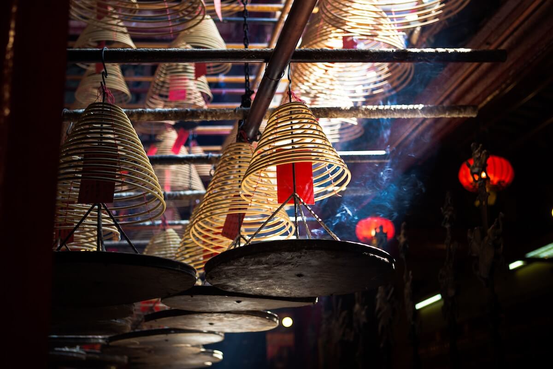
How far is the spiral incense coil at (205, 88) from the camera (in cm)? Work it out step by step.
Opposite edges: (199, 77), (208, 103)
Physical size: about 26.7 cm
Apparent size = sqrt((208 - 199)^2 + (103 - 77)^2) = 28 px
Focal length: about 610 px
Distance from the camera = focal length * physical size / apparent size = 610 * 26.7 / 28 = 581.7 cm
